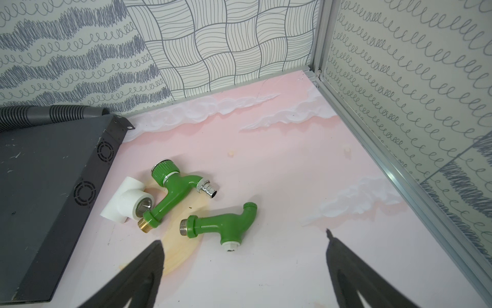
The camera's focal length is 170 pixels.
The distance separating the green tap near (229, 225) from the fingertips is 139 mm.
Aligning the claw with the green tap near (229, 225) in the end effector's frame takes 20 mm to the left and 95 mm down.
